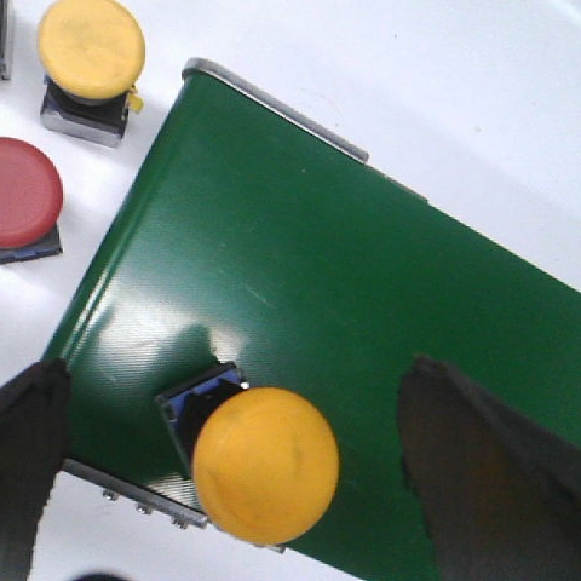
> At what distance from the camera does the yellow mushroom button at column 265, row 462 appear? [centimeters] Roughly is fine.
16 centimetres
> How much is the width of the yellow mushroom button at column 265, row 462? [centimeters] Roughly is fine.
4 centimetres
